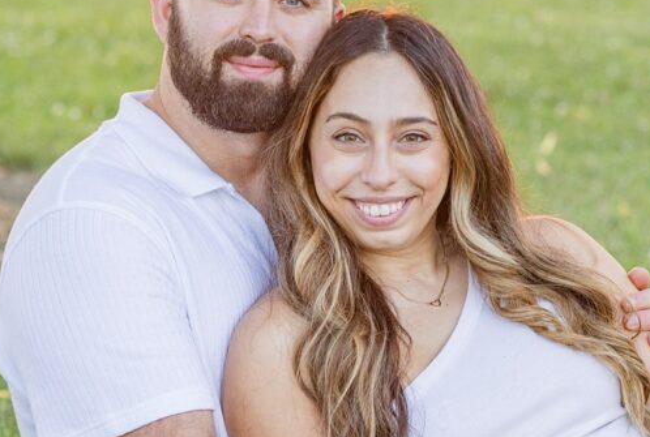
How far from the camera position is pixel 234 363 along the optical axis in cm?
312

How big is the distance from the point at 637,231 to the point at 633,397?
3.84 meters

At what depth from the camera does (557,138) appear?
348 inches

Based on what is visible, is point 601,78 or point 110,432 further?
point 601,78

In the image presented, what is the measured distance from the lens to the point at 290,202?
333cm

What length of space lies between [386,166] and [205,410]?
601mm

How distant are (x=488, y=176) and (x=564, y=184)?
4.63 metres

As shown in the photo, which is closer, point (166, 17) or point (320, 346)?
point (320, 346)

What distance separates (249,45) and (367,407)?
2.89ft

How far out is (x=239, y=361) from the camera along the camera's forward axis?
122 inches

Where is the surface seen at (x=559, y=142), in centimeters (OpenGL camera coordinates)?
(126, 41, -876)

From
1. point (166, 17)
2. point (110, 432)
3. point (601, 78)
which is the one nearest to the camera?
point (110, 432)

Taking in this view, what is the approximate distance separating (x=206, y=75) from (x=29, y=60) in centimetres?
733

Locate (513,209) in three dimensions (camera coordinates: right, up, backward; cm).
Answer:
(40, 2, -343)

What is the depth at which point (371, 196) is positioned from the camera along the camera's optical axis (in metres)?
3.24

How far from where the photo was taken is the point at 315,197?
131 inches

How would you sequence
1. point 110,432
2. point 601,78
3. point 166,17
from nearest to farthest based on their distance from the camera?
point 110,432, point 166,17, point 601,78

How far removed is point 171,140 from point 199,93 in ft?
0.62

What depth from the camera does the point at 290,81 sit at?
139 inches

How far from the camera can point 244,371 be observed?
3.10 metres

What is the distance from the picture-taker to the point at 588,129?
9037mm

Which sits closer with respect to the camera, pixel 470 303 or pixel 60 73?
pixel 470 303

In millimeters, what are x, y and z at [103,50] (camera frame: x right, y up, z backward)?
(-1479, 1127, -10999)
